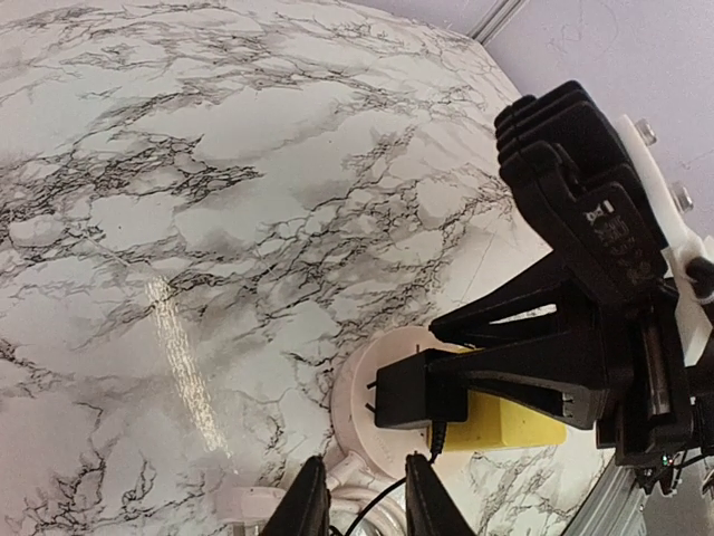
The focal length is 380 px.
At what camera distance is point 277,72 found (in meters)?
0.324

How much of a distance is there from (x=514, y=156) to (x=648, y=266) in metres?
0.041

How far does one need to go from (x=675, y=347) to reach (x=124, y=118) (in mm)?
345

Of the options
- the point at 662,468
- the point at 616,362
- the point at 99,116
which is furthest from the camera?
the point at 662,468

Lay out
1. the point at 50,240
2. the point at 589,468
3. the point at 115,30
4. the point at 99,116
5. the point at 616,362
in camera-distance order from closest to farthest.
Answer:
the point at 616,362 < the point at 50,240 < the point at 99,116 < the point at 115,30 < the point at 589,468

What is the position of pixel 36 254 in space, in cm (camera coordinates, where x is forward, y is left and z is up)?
(16.6, 19.6, 1.3)

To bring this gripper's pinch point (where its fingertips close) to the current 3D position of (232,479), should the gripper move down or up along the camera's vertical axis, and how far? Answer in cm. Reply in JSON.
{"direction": "down", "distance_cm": 5.7}

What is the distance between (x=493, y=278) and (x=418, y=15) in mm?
512

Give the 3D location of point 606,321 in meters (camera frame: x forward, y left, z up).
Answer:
(0.109, -0.082, -0.015)

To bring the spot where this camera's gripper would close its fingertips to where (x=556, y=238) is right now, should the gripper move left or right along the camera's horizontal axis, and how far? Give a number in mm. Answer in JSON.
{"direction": "right", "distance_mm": 39}

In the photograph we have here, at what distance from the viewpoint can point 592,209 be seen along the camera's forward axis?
62mm

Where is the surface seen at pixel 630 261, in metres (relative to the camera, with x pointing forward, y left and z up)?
(0.069, -0.059, 0.003)

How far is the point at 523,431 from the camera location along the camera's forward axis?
6.59 inches

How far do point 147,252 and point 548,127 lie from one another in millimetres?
218

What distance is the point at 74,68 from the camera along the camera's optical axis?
22.0cm

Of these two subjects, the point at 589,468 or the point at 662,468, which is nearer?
the point at 589,468

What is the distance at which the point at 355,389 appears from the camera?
0.661 ft

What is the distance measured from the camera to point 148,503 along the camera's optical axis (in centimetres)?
14.9

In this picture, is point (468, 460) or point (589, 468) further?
point (589, 468)

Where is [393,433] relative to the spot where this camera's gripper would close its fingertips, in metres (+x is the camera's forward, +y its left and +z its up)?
(0.107, -0.016, -0.036)

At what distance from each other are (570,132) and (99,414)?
22.5cm

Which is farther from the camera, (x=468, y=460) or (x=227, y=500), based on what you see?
(x=468, y=460)

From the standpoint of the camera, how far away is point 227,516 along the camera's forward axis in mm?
148

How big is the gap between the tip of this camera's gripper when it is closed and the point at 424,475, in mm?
20

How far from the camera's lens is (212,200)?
23.9 cm

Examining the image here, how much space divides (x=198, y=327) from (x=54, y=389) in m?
0.093

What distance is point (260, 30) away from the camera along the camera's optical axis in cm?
34.3
